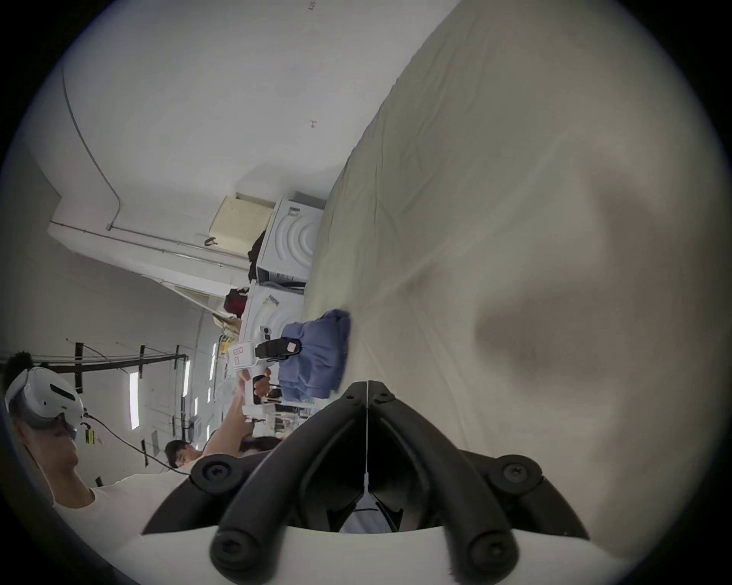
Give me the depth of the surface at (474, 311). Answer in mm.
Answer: 160 mm.
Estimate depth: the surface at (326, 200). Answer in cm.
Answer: 159.1 cm.
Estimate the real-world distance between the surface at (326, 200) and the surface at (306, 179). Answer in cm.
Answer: 24.8 cm.
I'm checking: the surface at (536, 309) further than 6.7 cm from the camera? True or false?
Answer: True.
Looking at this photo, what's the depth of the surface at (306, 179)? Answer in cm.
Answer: 138.5 cm.
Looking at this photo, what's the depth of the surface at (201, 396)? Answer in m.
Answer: 5.241 m.
